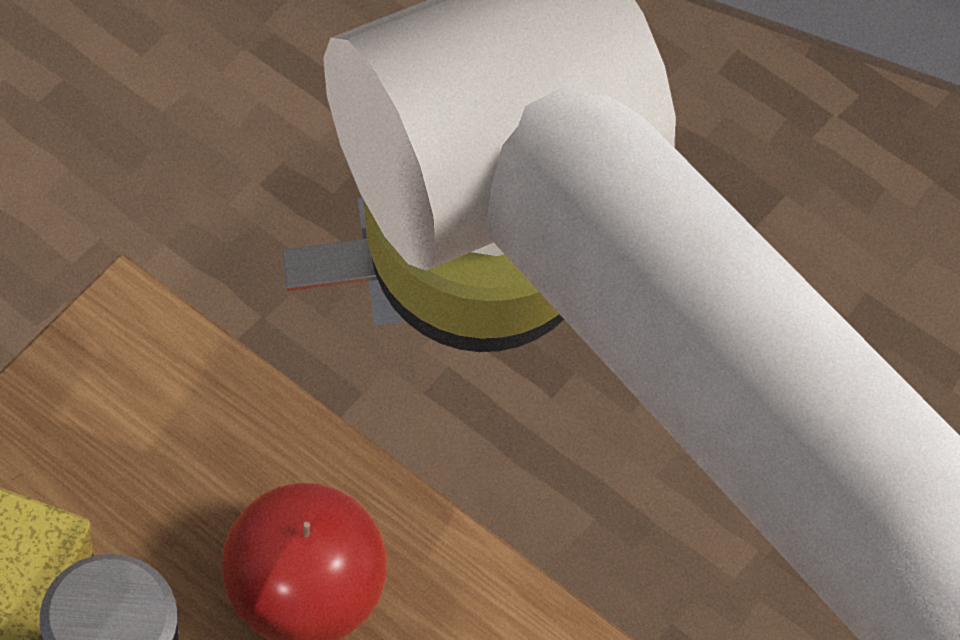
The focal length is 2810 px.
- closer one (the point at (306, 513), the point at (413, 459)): The point at (306, 513)
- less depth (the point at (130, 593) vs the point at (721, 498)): The point at (130, 593)
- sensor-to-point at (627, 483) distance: 2.16m
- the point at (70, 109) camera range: 2.28m
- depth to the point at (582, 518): 2.14m
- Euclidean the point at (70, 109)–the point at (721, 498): 0.61m
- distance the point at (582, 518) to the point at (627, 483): 0.05m
